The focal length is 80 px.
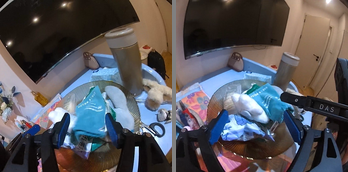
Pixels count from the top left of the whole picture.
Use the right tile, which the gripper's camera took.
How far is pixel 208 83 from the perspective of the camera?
0.334 metres

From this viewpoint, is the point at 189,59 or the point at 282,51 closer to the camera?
the point at 189,59

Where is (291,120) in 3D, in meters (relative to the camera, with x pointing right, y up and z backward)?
(0.037, -0.042, -0.090)

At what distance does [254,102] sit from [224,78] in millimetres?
308

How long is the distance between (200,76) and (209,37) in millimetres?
240

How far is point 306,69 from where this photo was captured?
191.6 centimetres

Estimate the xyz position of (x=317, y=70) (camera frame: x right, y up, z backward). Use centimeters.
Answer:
(155.5, 44.6, -188.2)

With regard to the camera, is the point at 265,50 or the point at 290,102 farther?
the point at 265,50

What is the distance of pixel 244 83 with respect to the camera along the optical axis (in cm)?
31.1

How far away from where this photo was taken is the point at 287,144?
155 mm

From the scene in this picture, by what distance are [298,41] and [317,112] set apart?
2306mm

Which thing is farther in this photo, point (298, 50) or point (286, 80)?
point (298, 50)

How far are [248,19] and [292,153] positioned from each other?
60.1 centimetres

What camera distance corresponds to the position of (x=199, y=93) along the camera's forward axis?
0.257 metres

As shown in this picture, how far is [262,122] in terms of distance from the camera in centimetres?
17.3

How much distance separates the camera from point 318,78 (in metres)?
1.888

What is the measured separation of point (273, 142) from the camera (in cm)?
18.1

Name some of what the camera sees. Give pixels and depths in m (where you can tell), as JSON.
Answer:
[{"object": "ribbed amber glass plate", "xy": [256, 148]}, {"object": "floral cloth", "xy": [195, 98], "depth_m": 0.235}, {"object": "flower-printed tissue pack", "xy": [241, 129], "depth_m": 0.134}, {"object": "teal cloth pouch", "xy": [269, 100], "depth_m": 0.220}, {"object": "white plush", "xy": [250, 107], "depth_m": 0.151}]
